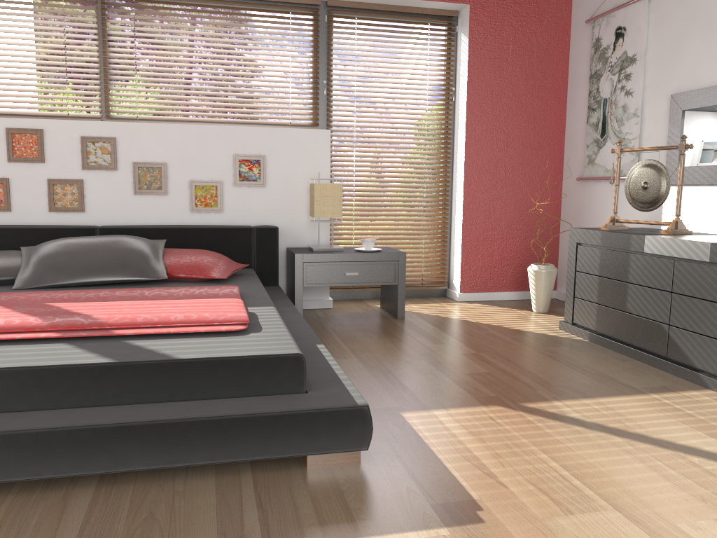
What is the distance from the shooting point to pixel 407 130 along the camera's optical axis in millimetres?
4585

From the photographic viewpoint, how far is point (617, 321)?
10.5ft

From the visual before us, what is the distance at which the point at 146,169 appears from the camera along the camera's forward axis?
12.7 ft

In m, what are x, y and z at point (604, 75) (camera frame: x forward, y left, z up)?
(4.14, -1.64, 1.29)

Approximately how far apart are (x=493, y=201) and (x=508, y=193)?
129 mm

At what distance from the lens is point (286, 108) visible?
430 centimetres

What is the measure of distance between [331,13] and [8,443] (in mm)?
3614

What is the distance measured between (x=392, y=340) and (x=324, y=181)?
1310 mm

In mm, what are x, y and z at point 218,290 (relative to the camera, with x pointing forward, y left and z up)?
(2801, 633, -96)

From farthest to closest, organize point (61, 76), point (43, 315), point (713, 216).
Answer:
point (61, 76), point (713, 216), point (43, 315)

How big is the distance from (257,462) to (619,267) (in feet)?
7.19

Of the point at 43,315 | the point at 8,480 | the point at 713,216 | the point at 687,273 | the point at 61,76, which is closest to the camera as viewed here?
the point at 8,480

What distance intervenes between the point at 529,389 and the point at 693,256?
94 cm

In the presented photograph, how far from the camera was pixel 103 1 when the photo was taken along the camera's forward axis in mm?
3990

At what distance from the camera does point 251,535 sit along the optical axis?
1.45 m

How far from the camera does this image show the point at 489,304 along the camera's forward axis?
448 centimetres

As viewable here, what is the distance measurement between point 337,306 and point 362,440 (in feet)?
8.34

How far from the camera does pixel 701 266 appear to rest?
2645 mm

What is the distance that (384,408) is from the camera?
232cm

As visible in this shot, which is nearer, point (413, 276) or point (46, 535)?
point (46, 535)

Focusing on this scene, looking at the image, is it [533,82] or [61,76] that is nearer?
[61,76]

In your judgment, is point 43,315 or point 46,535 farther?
point 43,315

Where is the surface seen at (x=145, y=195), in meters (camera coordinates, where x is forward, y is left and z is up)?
(3.89, 1.34, 0.46)
